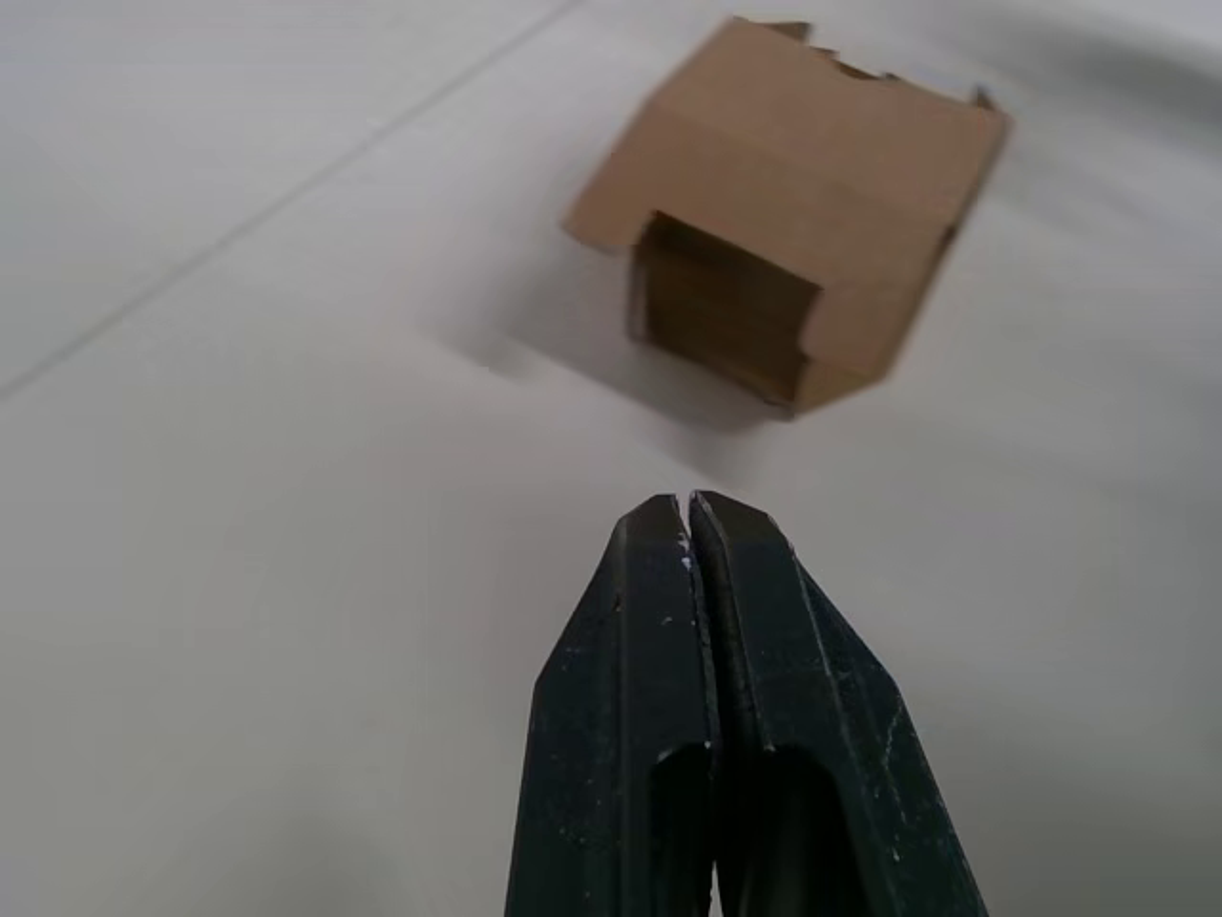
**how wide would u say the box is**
9.7cm.

